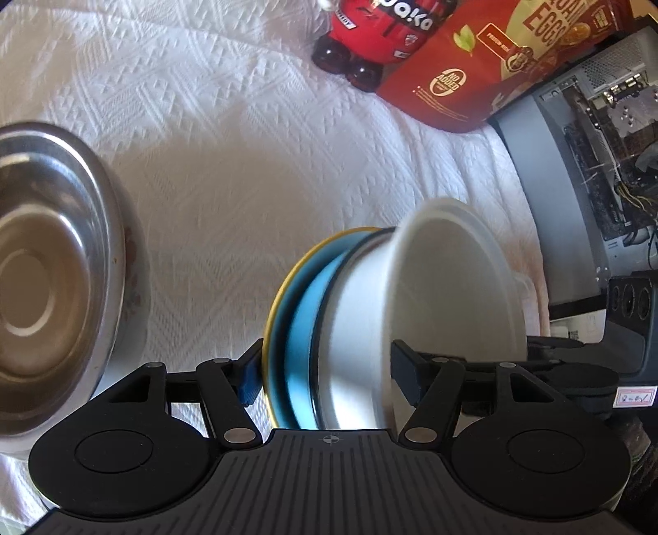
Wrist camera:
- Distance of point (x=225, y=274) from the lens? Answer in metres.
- It's 0.20 metres away.
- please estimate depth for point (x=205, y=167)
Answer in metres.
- 0.21 metres.
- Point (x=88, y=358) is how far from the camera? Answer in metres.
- Looks like 0.09 metres.
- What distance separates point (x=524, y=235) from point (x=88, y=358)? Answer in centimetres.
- It's about 46 centimetres.
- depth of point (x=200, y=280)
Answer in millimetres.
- 189 millimetres or so.
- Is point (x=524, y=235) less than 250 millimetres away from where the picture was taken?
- nope
